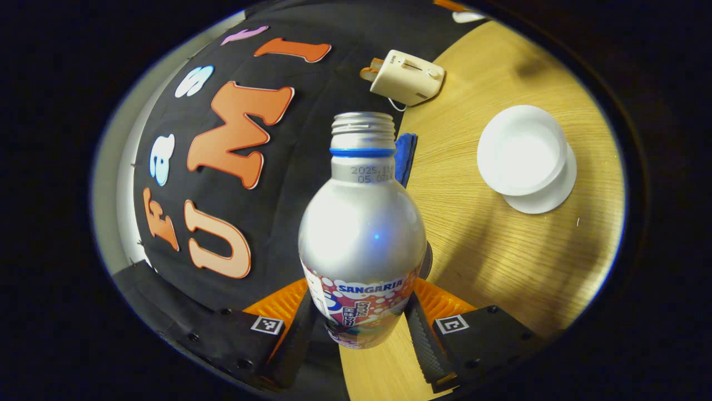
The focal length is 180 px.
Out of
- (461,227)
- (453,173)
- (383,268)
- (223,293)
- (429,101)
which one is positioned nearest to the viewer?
(383,268)

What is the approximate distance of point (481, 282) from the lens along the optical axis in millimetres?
134

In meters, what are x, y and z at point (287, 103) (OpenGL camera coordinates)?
(-0.209, 0.353, -0.441)

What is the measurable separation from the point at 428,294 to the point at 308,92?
0.640 m

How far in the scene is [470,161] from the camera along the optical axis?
0.210m

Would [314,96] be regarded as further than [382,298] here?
Yes

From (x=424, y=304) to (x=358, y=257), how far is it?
0.225 feet

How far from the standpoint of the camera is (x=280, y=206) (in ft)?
1.585

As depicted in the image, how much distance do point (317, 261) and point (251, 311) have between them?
0.066m

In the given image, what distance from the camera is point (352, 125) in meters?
0.072

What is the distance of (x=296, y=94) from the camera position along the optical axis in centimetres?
45.1

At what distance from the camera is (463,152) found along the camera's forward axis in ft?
0.747

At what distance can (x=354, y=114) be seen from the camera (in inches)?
2.80

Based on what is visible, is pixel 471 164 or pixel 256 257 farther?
pixel 256 257

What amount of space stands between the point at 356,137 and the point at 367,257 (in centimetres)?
5.7

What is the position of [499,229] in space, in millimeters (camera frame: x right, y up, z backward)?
(150, -30, -140)

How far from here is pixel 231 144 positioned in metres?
0.416
